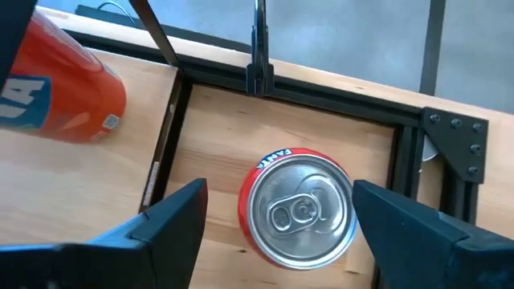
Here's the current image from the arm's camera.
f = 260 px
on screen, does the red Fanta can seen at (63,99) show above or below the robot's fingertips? above
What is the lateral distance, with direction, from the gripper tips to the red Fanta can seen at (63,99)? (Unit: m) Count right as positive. -0.122
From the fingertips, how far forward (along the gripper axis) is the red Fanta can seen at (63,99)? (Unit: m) 0.047
